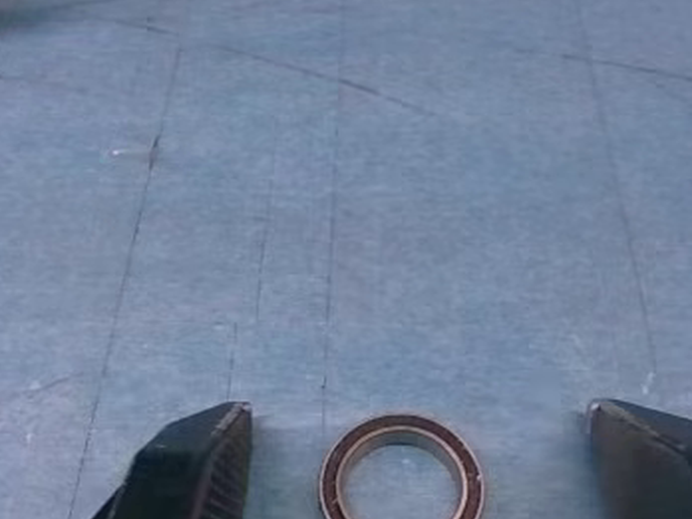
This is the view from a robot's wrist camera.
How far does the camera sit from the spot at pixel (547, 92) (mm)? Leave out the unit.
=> 155
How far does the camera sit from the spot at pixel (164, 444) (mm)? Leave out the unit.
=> 83
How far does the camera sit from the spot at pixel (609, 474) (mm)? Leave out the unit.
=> 96
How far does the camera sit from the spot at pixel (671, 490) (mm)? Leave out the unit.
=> 77
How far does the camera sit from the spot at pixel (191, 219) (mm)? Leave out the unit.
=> 135
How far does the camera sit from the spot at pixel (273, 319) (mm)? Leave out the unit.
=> 120
